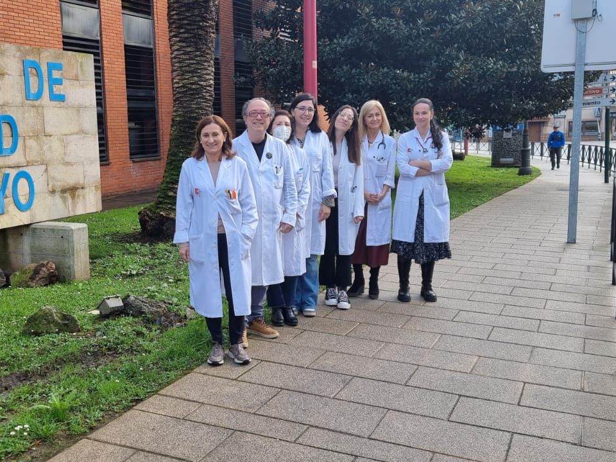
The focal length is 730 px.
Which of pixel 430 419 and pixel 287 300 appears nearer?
pixel 430 419

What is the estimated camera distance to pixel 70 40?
602 inches

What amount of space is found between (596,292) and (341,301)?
2.67 metres

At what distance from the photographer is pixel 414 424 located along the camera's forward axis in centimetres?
408

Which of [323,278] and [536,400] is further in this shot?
[323,278]

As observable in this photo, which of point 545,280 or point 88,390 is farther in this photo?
point 545,280

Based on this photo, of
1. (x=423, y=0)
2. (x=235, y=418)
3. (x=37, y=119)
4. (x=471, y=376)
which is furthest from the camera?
(x=423, y=0)

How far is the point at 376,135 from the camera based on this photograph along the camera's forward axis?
263 inches

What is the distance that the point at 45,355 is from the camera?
5057mm

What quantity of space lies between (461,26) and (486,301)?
12.0 metres

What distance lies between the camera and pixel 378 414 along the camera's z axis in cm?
419

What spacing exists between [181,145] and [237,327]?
232 inches

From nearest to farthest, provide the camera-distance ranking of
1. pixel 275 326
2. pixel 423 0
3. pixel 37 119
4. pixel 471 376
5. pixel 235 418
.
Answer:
pixel 235 418, pixel 471 376, pixel 275 326, pixel 37 119, pixel 423 0

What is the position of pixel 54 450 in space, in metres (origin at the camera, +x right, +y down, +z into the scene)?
(-1.30, 1.13, 3.64)

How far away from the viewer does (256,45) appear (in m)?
19.2

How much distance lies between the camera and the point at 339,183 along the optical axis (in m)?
6.37

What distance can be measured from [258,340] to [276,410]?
4.65 feet

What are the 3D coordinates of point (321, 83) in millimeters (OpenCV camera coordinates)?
(322, -3789, 18778)

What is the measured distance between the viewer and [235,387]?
4.57 meters

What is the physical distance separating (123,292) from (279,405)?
326cm

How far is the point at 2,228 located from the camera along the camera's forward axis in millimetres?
7462

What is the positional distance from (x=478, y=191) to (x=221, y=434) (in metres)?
15.9

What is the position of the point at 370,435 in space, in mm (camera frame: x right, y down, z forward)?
(327, 1084, 3915)
